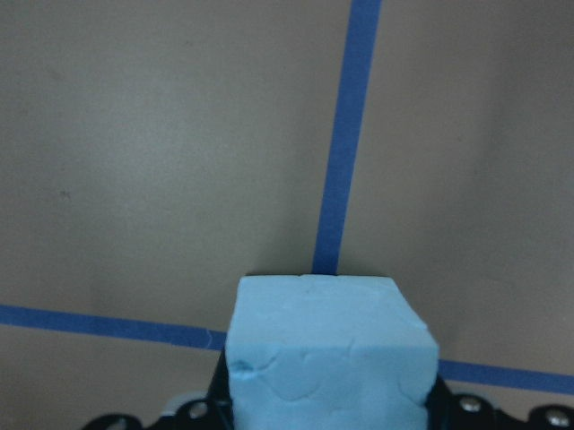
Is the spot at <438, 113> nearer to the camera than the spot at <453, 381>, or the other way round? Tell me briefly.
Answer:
The spot at <438, 113>.
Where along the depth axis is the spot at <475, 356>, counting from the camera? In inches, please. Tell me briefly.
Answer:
Maybe 7.2 inches.
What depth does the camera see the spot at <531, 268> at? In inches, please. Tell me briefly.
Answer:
Depth: 6.7 inches.
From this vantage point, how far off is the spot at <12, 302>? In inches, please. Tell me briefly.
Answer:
Looks like 7.2 inches.
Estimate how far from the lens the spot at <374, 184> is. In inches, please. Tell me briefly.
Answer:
I'd estimate 6.4 inches.
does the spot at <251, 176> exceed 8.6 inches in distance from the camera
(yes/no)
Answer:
no
